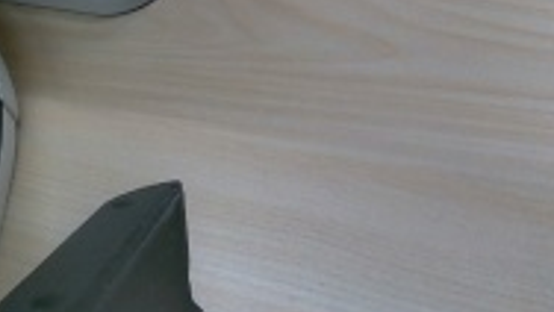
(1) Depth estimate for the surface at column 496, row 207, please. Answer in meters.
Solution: 0.182 meters
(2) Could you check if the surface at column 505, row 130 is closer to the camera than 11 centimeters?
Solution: nope
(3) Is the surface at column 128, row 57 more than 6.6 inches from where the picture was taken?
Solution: yep
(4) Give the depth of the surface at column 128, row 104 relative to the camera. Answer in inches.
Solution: 9.4 inches
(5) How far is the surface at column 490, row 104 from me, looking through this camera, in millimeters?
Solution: 206 millimeters
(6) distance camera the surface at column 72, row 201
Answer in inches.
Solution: 8.5 inches
